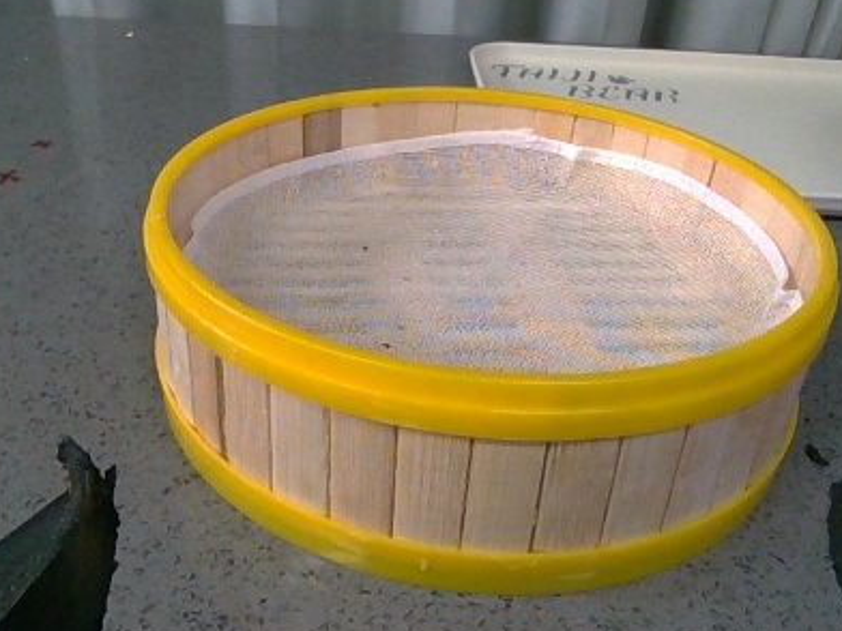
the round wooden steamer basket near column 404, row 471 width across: 0.171 m.
